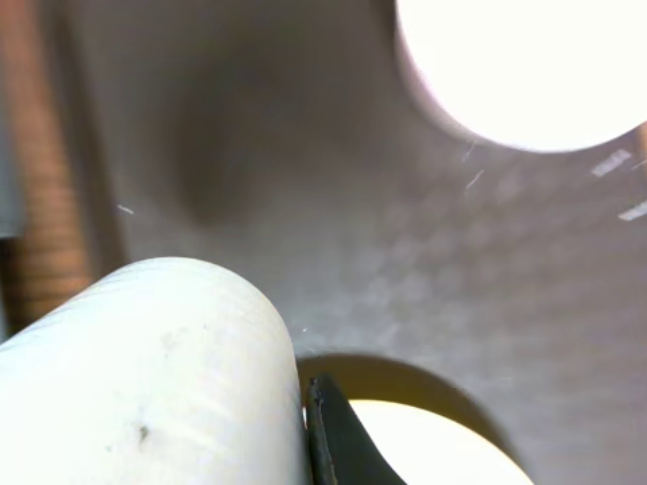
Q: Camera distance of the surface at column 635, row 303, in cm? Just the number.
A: 22.0
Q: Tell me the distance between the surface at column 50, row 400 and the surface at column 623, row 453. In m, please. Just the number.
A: 0.259
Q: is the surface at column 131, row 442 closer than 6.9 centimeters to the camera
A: yes
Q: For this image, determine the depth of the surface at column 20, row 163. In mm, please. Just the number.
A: 191
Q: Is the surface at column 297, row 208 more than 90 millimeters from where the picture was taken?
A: yes
